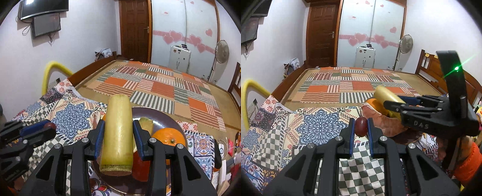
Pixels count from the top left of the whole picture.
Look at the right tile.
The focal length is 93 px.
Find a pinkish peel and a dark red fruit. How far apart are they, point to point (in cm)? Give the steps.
Pinkish peel: at (381, 120), depth ~ 18.7 cm
Dark red fruit: at (361, 126), depth ~ 11.2 cm
Difference across the image ~ 4.3 cm
Depth difference = 18.7 - 11.2 = 7.5 cm
Straight-line distance = sqrt(difference across the image**2 + depth difference**2) = sqrt(4.3**2 + 7.5**2) = 8.6 cm
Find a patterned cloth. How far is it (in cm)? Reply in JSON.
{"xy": [316, 125], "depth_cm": 21.5}
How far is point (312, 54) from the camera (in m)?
2.166
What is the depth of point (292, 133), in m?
0.174
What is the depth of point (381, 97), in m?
0.199
